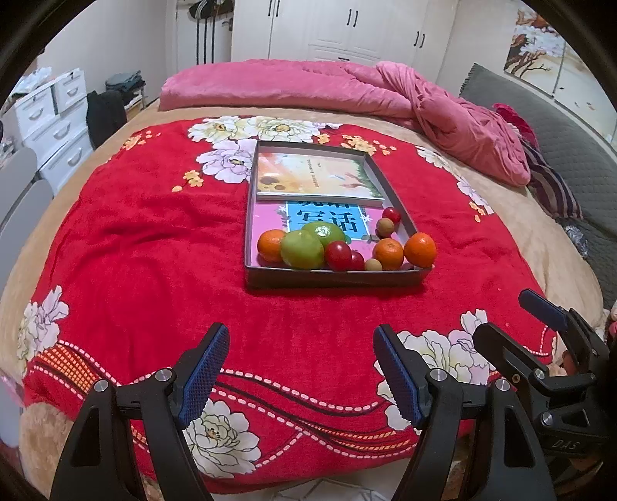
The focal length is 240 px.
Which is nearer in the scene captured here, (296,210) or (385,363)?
(385,363)

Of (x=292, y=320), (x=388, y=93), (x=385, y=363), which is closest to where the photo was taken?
(x=385, y=363)

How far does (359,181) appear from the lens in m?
0.399

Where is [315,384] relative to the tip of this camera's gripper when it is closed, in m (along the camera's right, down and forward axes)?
(0.011, 0.077, 0.071)

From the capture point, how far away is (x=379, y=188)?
396 mm

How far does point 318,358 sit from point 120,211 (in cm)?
34.2

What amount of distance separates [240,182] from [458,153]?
71.5cm

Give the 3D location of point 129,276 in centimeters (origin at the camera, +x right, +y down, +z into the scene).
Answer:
(-20.6, 1.5, 22.6)

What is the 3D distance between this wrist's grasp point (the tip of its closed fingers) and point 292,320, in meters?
0.108

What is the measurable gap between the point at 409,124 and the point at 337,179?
0.623 m

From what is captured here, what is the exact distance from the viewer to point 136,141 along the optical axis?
413 millimetres

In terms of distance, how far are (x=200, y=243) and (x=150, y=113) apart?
2.338 feet

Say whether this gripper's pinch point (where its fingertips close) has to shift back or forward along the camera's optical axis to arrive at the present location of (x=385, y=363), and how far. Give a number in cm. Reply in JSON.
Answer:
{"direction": "back", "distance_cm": 3.8}

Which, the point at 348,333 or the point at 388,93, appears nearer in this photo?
the point at 348,333

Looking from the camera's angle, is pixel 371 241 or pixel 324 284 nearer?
pixel 324 284

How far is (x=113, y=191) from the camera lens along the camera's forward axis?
0.970ft

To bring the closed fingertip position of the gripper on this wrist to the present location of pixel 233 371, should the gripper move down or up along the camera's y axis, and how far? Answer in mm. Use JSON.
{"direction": "down", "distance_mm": 64}

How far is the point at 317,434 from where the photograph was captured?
0.577ft

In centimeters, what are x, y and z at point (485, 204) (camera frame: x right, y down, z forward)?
(44.1, -14.4, 44.1)

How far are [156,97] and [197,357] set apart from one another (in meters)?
2.958

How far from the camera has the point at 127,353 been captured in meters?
0.178

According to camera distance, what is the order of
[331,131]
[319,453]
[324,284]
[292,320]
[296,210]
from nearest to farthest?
1. [319,453]
2. [292,320]
3. [324,284]
4. [296,210]
5. [331,131]

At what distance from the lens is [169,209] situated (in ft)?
0.974

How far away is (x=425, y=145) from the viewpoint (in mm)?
634

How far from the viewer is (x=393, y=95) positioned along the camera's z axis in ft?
2.234

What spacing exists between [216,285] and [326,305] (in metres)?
0.118

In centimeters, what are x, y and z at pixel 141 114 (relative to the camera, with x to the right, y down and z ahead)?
(-59.7, -55.0, 59.0)
